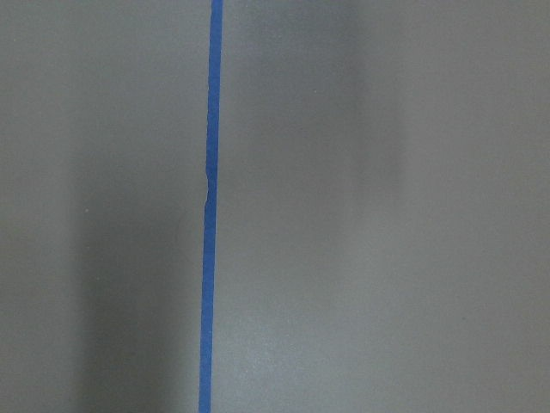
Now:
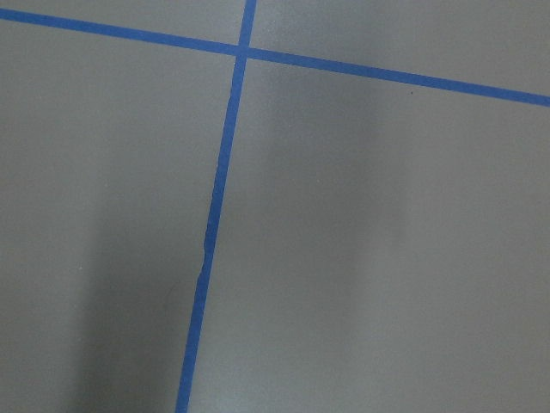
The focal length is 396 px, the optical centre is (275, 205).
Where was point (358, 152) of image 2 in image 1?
[354, 56]
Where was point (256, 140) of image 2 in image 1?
[245, 56]
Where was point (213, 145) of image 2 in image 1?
[201, 67]
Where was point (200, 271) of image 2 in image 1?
[206, 199]
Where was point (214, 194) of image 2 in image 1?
[209, 119]
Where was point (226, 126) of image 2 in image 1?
[212, 44]
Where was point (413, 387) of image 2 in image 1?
[430, 287]
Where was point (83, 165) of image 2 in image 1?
[71, 105]
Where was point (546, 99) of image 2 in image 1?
out of view
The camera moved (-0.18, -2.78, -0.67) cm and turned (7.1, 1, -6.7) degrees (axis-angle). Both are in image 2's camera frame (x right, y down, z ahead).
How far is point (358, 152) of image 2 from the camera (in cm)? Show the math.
Match in image 1: (354, 56)
Lens distortion: small
With the camera's turn undone = (354, 56) rotated by (-7.1, -1, 6.7) degrees = (358, 119)
Shift in y = 119 − 152 = -33 px
Pixels from centre = 119 − 205 = -86 px
Depth = (focal length × move down − pixels from centre × move ahead) / shift = (396 × (-2.78) − (-86) × (-0.67)) / (-33) = (-1100.88 − 57.62) / (-33) = -1158.5 / (-33) = 35.1 cm
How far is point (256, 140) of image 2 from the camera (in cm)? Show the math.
Match in image 1: (245, 56)
Lens distortion: small
With the camera's turn undone = (245, 56) rotated by (-7.1, -1, 6.7) degrees = (253, 107)
Shift in y = 107 − 140 = -33 px
Pixels from centre = 107 − 205 = -98 px
Depth = (focal length × move down − pixels from centre × move ahead) / shift = (396 × (-2.78) − (-98) × (-0.67)) / (-33) = (-1100.88 − 65.66) / (-33) = -1166.54 / (-33) = 35.3 cm
